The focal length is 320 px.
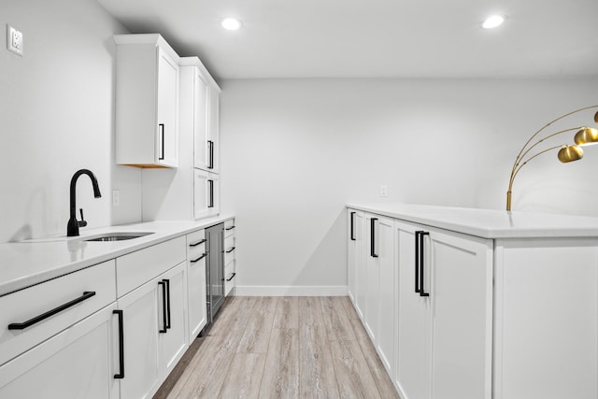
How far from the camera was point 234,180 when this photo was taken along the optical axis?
11.1ft

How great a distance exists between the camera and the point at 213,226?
2553mm

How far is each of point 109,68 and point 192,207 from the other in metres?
1.13

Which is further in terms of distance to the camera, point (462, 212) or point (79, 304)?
point (462, 212)

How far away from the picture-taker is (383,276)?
5.98 feet

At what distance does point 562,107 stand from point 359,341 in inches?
135

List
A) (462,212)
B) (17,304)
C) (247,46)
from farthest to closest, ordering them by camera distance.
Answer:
(247,46)
(462,212)
(17,304)

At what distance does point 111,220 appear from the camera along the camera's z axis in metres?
2.19

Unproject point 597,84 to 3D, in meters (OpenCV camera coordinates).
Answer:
(3.29, -1.27, 3.48)

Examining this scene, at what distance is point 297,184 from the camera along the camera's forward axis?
3.42m

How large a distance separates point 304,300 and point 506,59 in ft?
10.1

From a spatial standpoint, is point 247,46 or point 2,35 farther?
point 247,46

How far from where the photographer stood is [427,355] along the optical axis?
119 cm

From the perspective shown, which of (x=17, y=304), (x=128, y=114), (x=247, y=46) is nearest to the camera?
(x=17, y=304)

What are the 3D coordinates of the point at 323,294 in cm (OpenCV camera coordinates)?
(27, 102, 339)

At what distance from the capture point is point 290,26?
2.42 m

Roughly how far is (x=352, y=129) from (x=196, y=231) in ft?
6.83

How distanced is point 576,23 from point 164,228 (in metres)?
3.39

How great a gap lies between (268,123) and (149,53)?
140 centimetres

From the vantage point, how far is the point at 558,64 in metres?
3.17

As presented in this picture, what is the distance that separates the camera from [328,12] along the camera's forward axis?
2.23 meters

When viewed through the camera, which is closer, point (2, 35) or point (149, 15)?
point (2, 35)

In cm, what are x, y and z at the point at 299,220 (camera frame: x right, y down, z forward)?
(1, 23, 342)
